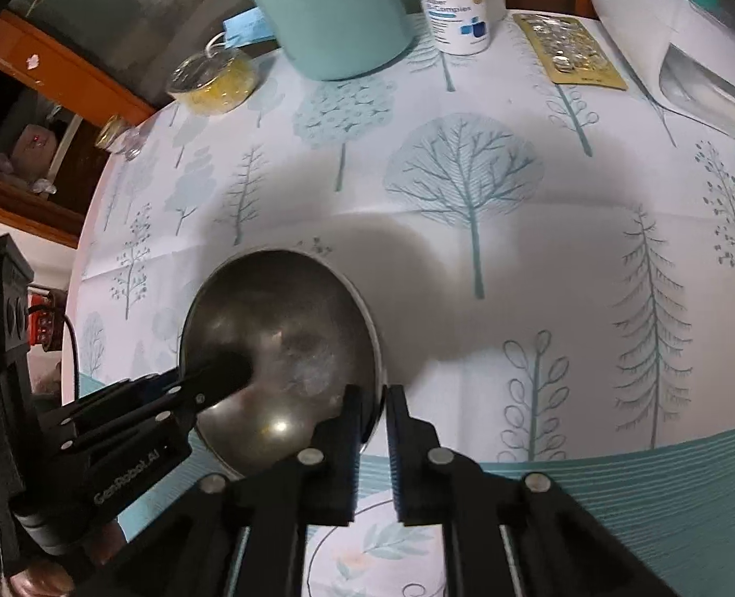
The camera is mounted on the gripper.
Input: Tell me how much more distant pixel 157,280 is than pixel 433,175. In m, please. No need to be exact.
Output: It's 0.06 m deeper.
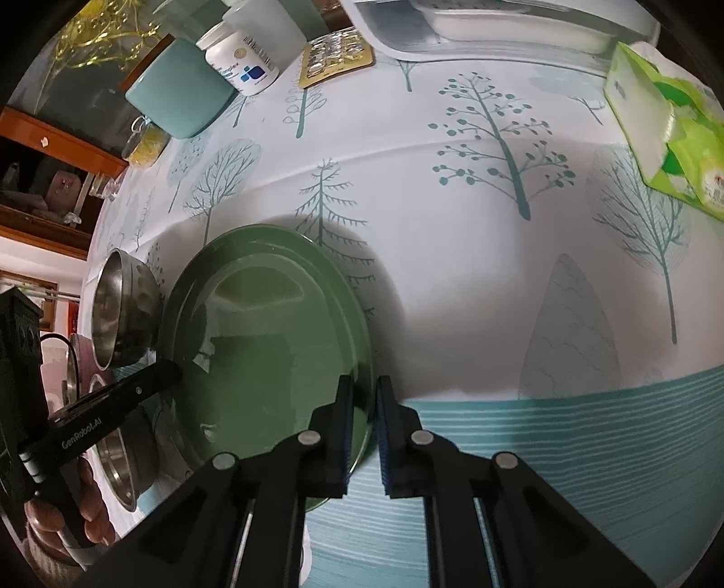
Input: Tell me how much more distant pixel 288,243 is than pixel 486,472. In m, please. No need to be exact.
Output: It's 0.08 m deeper.
